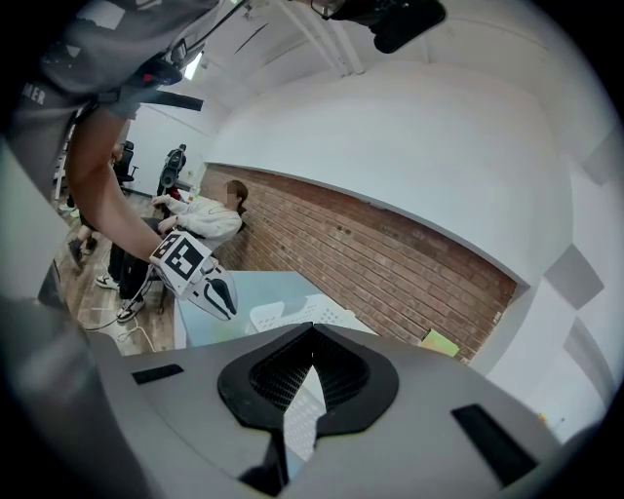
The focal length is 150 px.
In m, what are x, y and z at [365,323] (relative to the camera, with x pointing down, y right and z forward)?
(0.440, 0.314, 0.820)

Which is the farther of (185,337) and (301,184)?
(301,184)

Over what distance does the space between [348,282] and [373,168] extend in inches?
27.86

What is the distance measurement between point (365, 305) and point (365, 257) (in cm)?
29.1

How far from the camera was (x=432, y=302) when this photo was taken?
2.120 ft

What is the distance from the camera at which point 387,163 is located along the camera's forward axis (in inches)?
28.15

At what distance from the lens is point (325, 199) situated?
1.07 metres

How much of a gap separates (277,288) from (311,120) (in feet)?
4.69

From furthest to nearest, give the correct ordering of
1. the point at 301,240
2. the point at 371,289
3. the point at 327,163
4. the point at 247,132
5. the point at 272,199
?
1. the point at 247,132
2. the point at 272,199
3. the point at 301,240
4. the point at 327,163
5. the point at 371,289

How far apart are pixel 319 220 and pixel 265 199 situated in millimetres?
727

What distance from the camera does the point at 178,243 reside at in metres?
0.18

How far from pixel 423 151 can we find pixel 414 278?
0.71 metres

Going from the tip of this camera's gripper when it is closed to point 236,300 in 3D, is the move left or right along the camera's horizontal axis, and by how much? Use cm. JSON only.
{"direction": "left", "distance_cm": 16.4}

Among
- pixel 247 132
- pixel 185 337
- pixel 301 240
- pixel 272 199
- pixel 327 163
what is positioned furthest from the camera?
pixel 247 132

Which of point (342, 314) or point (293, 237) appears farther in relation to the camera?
point (293, 237)

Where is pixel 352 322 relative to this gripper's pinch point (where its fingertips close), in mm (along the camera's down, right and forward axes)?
(137, 111, 257)

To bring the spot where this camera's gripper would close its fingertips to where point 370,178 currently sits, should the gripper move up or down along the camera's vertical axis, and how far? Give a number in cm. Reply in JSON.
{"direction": "up", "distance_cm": 46.4}

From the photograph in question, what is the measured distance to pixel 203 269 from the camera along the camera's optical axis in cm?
22.9

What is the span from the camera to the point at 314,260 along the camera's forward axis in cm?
106.0

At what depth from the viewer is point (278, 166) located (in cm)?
121.1

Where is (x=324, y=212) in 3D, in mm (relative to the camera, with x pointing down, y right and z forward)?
(-278, 79, 1062)

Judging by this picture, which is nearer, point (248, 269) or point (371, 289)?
point (371, 289)

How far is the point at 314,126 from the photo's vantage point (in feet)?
3.45

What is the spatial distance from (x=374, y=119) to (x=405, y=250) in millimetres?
910

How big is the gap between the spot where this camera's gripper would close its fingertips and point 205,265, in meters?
0.22

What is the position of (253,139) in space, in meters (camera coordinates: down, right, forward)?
(-1.452, -0.789, 1.585)

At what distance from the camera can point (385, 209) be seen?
0.83 meters
